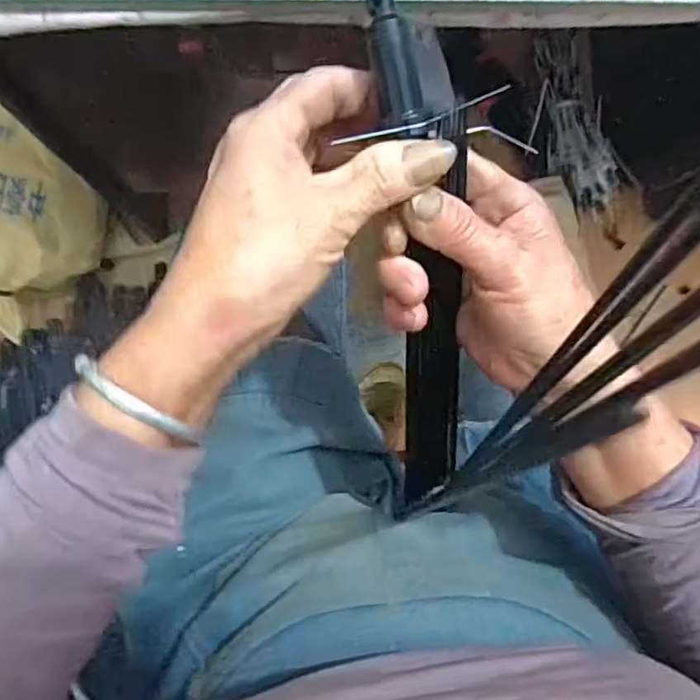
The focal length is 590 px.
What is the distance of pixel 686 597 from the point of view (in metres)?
0.282

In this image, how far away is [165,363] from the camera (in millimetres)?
209

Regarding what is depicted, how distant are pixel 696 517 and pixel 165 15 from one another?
0.347 metres

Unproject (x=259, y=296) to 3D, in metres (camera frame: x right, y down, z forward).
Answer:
(-0.032, -0.020, 0.208)

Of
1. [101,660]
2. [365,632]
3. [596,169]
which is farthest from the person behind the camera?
[596,169]

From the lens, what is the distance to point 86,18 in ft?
0.924

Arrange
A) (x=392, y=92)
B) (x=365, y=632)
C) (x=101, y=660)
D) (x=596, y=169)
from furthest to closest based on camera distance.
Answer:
(x=596, y=169) → (x=101, y=660) → (x=365, y=632) → (x=392, y=92)

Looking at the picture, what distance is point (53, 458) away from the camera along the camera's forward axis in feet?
0.692

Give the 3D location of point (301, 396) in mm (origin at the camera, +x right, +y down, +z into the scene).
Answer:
(-35, 33, 435)

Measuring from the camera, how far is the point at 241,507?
421 millimetres

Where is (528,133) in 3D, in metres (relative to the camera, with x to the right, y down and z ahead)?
(0.343, -0.417, 1.104)

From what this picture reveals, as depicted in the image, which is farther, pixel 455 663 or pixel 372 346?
pixel 372 346

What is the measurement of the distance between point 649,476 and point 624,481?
0.011 meters

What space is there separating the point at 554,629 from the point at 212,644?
0.203 m

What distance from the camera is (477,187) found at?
0.263 metres

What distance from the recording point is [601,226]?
3.526 ft

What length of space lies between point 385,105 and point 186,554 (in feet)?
1.038

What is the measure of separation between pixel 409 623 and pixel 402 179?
217 millimetres

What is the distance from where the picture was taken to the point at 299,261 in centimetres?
21.2

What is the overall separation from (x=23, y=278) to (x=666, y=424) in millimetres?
855

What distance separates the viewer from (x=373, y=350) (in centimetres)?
43.9

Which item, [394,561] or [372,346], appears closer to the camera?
[394,561]
